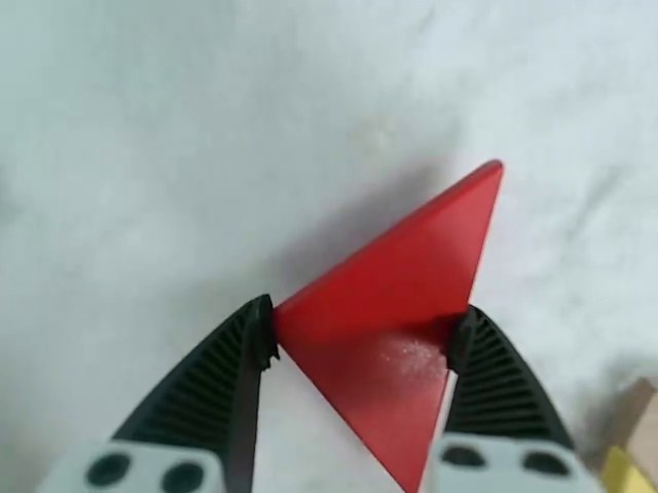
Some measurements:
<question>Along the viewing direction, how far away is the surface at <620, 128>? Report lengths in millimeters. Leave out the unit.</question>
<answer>135</answer>
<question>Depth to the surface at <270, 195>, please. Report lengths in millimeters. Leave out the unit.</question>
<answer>158</answer>
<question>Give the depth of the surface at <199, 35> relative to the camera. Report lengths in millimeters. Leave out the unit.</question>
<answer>153</answer>
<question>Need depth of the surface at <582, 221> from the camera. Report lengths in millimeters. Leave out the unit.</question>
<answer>140</answer>
